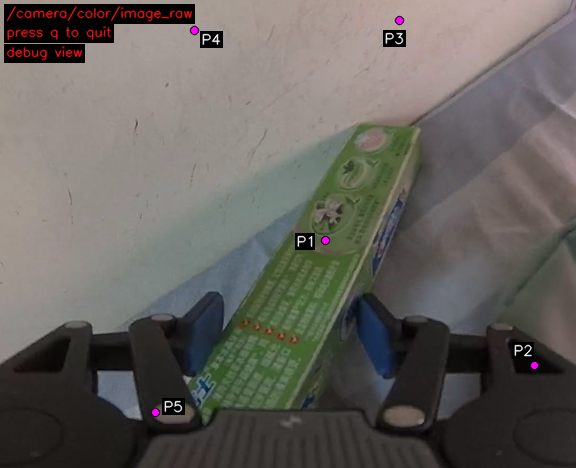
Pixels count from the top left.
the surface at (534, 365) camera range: 75 millimetres.
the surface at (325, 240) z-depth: 167 millimetres.
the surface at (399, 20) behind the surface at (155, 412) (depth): 144 millimetres.
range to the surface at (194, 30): 158 millimetres.
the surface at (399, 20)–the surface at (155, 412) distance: 239 millimetres.
